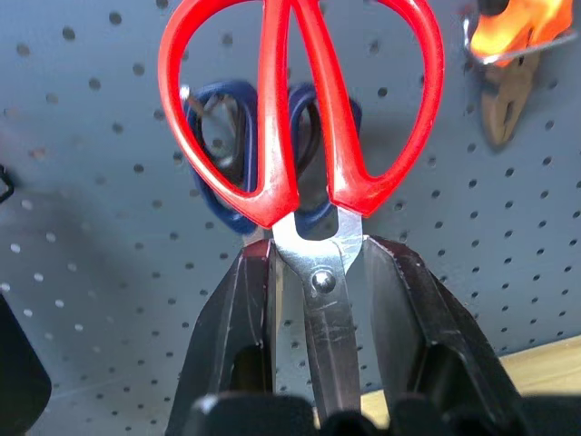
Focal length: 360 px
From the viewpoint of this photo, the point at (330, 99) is 9.7 cm away.
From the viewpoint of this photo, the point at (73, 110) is 20.1 cm away.
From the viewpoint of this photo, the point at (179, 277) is 26.0 cm away.
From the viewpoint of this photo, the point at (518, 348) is 30.7 cm away.
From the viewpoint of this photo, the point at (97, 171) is 21.9 cm away.
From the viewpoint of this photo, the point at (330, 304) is 10.0 cm away.
